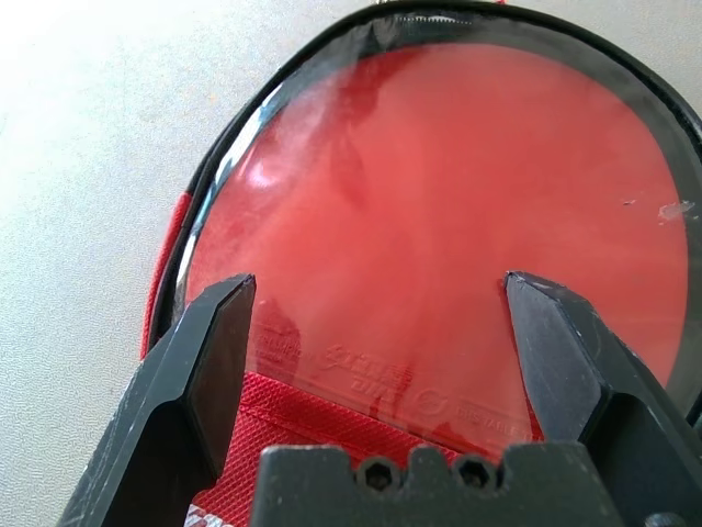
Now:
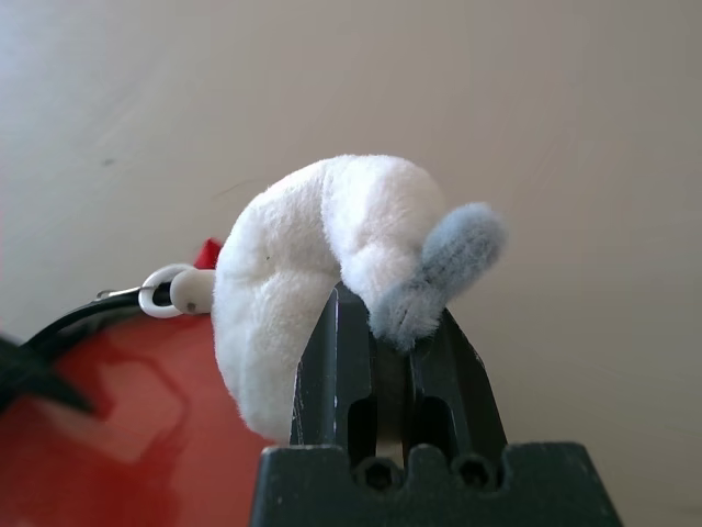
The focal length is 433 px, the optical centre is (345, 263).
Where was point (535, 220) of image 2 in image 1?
out of view
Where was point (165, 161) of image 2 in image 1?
out of view
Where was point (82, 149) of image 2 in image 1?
out of view
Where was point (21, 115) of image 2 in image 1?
out of view
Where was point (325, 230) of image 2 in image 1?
out of view
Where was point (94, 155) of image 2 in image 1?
out of view
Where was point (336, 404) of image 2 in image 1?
on the gripper
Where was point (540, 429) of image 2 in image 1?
out of view
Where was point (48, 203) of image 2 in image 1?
out of view
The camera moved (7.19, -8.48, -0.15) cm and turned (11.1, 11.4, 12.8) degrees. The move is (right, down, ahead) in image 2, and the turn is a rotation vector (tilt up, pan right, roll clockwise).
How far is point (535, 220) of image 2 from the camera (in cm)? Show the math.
In image 1: out of view, so can't triangulate
Estimated depth ~ 18.7 cm
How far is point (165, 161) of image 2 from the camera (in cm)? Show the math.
In image 1: out of view, so can't triangulate
Estimated depth ~ 25.5 cm
